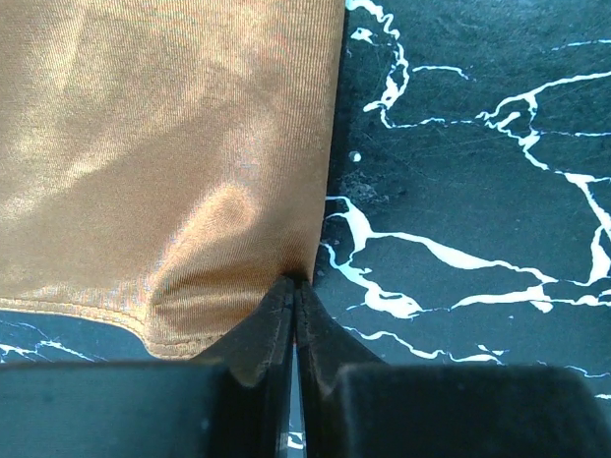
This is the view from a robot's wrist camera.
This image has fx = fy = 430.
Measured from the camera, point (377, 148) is 4.6 inches away.
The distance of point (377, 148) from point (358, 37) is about 1.1 inches.
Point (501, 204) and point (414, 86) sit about 1.7 inches from each other.
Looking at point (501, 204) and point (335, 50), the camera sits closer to point (335, 50).
